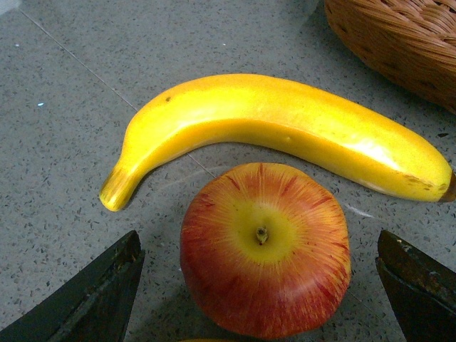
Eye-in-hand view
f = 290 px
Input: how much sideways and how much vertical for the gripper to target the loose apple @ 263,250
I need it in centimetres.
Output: 0.3 centimeters right; 0.2 centimeters down.
